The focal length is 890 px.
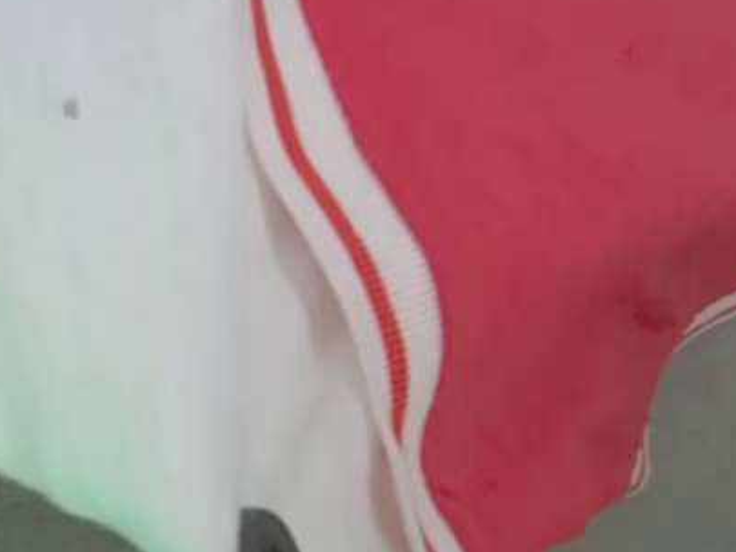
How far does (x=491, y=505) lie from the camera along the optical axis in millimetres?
184

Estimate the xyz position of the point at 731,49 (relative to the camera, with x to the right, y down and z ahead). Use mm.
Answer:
(92, -57, 255)

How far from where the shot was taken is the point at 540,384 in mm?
192

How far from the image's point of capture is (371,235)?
0.538ft

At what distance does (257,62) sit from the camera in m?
0.154

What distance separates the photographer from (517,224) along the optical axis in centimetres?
18.8

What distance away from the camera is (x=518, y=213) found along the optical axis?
189 millimetres

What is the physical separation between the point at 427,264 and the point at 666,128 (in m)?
0.087

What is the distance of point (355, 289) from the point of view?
15.8 centimetres

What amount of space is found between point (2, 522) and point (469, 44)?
13.0 centimetres

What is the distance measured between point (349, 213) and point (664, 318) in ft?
0.326

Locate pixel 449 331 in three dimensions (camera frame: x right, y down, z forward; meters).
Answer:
(0.015, 0.011, 0.172)

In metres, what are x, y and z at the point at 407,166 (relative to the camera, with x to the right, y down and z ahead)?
(0.007, -0.020, 0.174)

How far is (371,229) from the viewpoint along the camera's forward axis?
16.4 centimetres

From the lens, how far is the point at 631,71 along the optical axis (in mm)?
226
